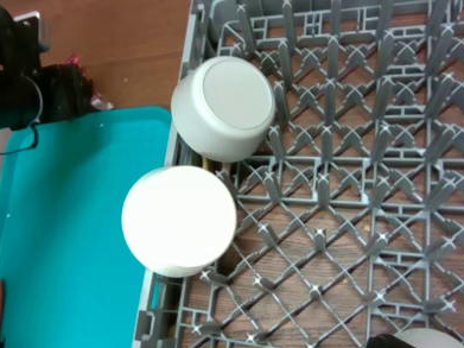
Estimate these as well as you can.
The estimated width of the white bowl at pixel (222, 101) is 0.104 m.
The estimated distance from the teal tray at pixel (61, 259) to the white bowl at pixel (222, 101) is 0.317 m.
The camera is separated from the white bowl at pixel (222, 101) by 0.395 m.
